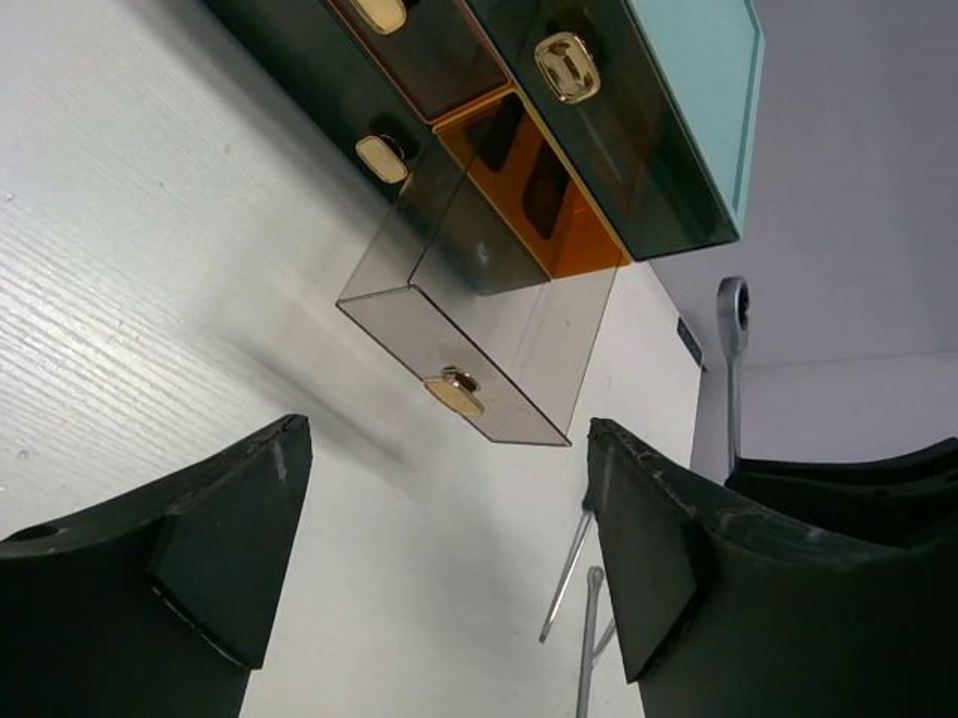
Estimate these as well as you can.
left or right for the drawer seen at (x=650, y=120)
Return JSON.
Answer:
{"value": "right"}
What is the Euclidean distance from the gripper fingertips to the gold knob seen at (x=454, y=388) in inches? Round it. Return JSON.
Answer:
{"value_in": 7}
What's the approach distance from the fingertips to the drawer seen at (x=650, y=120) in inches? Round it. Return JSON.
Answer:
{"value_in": 10}
